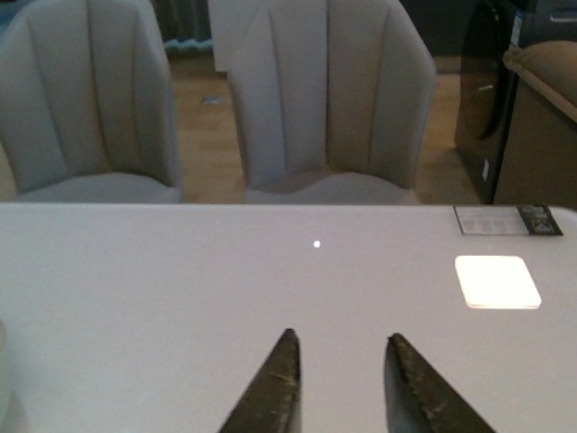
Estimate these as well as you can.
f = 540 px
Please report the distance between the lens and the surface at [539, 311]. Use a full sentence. From the lens, the surface at [539, 311] is about 0.613m away.
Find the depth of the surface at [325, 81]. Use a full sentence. From the look of it, the surface at [325, 81] is 1.315m from the camera.
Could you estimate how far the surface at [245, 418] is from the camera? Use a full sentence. The surface at [245, 418] is at a depth of 0.074m.
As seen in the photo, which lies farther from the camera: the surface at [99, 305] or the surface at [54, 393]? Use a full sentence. Of the surface at [99, 305] and the surface at [54, 393], the one sitting further away is the surface at [99, 305].
